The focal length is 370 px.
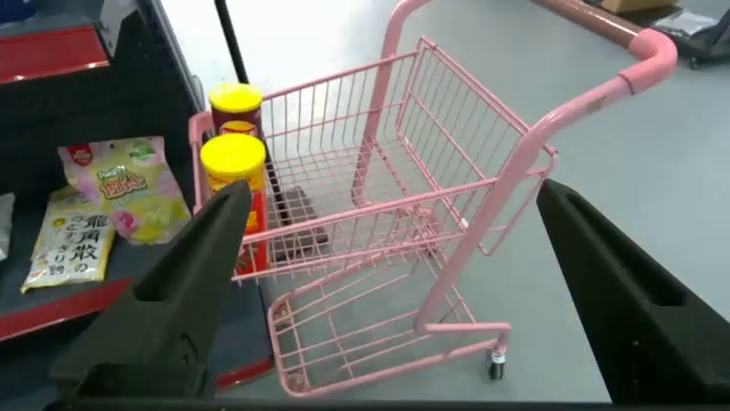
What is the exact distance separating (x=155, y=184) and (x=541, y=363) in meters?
1.06

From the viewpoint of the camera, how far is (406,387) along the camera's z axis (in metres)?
1.00

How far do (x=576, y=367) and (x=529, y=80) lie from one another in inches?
67.10

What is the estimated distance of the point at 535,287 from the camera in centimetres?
120.8

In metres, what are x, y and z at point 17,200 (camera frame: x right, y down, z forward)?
(-0.734, -0.016, 0.787)

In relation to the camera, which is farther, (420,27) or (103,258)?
(420,27)

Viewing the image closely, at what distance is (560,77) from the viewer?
2220mm

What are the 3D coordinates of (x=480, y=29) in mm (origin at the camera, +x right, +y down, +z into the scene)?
(825, -1256, 2611)

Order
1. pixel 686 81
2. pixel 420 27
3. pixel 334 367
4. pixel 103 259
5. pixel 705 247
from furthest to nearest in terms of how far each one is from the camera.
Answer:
pixel 420 27 > pixel 686 81 > pixel 705 247 > pixel 334 367 > pixel 103 259

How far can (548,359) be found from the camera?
1.06 meters

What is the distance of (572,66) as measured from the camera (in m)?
2.29

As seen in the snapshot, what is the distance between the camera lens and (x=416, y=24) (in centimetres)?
270.4

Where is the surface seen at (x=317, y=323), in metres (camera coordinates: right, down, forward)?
(-0.134, 0.339, 1.085)

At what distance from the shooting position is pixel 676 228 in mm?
1415

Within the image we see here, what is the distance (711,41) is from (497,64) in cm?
124.7

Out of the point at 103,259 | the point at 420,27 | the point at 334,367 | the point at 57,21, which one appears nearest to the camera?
the point at 57,21

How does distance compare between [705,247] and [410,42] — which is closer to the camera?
[705,247]

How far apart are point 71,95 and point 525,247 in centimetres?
132.1

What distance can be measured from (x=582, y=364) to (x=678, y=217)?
0.84 meters

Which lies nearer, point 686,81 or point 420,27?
point 686,81

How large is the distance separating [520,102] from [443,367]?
1.59 metres

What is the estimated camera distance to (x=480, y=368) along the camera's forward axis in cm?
103.8

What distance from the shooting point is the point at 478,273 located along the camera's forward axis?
1235 millimetres
